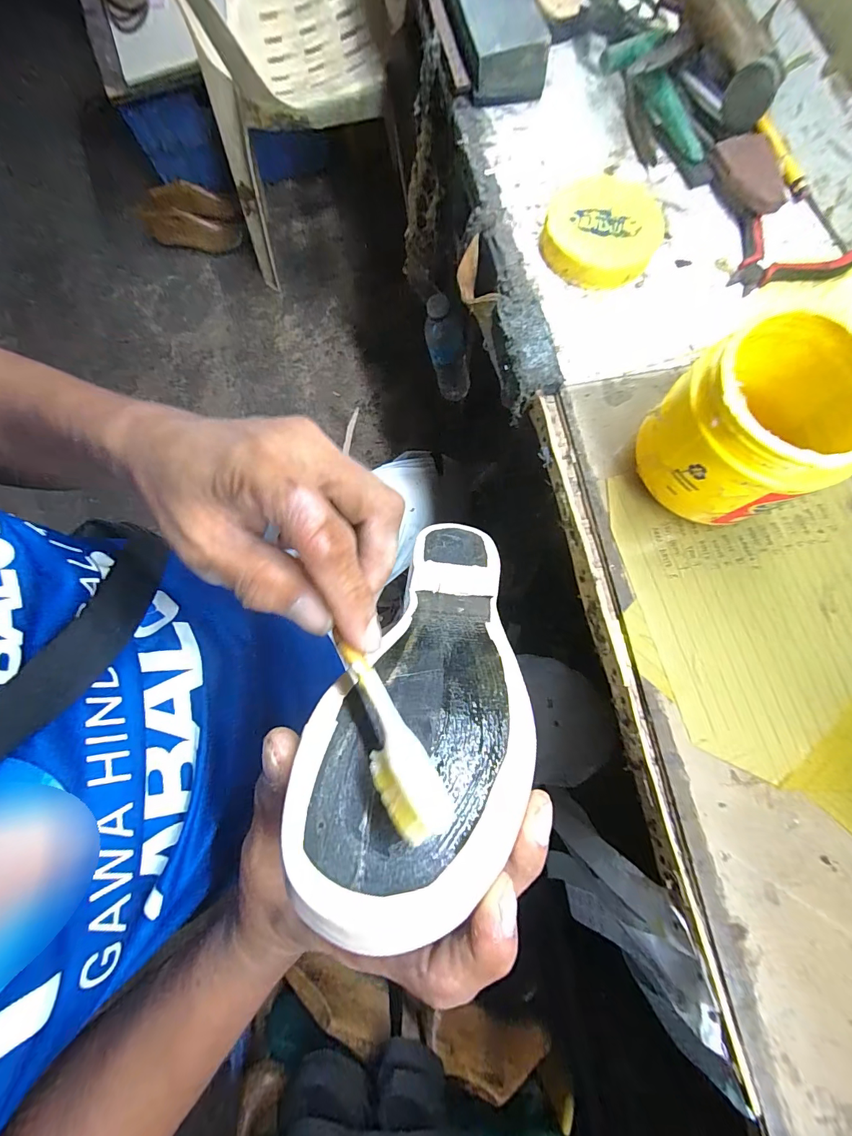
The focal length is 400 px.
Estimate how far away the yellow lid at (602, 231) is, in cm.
31.6
